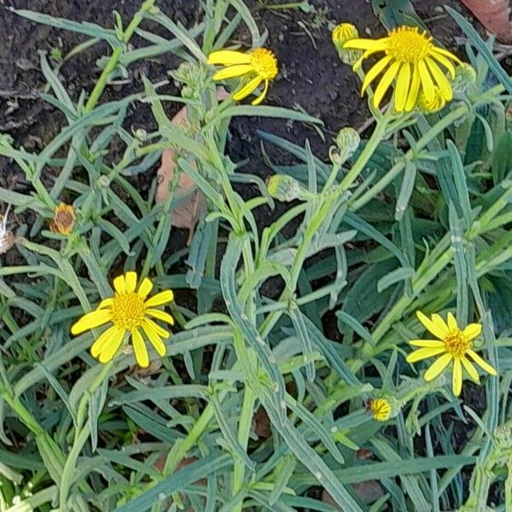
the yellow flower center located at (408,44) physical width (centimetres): 1.1
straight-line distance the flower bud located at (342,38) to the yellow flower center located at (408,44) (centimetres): 1.9
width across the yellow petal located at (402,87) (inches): 0.1
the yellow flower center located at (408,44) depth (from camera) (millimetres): 257
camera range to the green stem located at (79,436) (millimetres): 287
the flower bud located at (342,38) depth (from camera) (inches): 10.6
